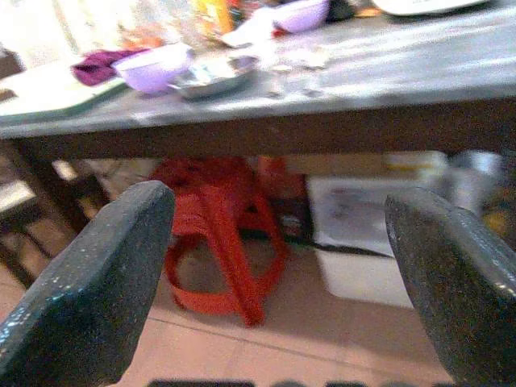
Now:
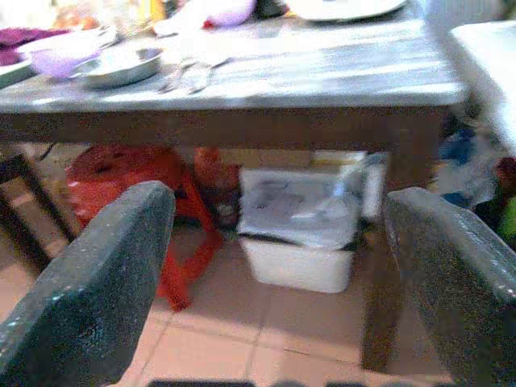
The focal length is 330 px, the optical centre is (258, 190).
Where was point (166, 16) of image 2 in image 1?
[234, 28]
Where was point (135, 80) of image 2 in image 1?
[232, 88]
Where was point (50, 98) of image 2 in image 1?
[151, 112]
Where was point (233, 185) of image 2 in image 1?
[299, 196]
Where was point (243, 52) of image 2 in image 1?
[337, 53]
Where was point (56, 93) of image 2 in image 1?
[155, 107]
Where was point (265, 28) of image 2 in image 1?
[346, 30]
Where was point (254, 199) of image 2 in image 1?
[328, 208]
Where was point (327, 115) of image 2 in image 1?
[470, 111]
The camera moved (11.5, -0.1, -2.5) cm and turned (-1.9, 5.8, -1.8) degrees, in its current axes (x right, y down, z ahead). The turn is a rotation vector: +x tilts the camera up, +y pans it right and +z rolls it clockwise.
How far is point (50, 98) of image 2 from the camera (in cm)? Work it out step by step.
Match in image 1: (151, 112)
Lens distortion: small
Without the rotation = (151, 112) rotated by (1.9, -5.8, 1.8) degrees = (114, 93)
Shift in x = 114 − 50 = 64 px
Pixels from centre = 114 − 258 = -144 px
Depth = (focal length × move right − pixels from centre × move ahead) / shift = (330 × 11.5 − (-144) × (-2.5)) / 64 = (3795 − 360) / 64 = 3435 / 64 = 53.7 cm
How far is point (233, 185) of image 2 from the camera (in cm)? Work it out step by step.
Match in image 1: (299, 196)
Lens distortion: small
Without the rotation = (299, 196) rotated by (1.9, -5.8, 1.8) degrees = (265, 186)
Shift in x = 265 − 233 = 32 px
Pixels from centre = 265 − 258 = 7 px
Depth = (focal length × move right − pixels from centre × move ahead) / shift = (330 × 11.5 − 7 × (-2.5)) / 32 = (3795 − (-17.5)) / 32 = 3812.5 / 32 = 119.1 cm
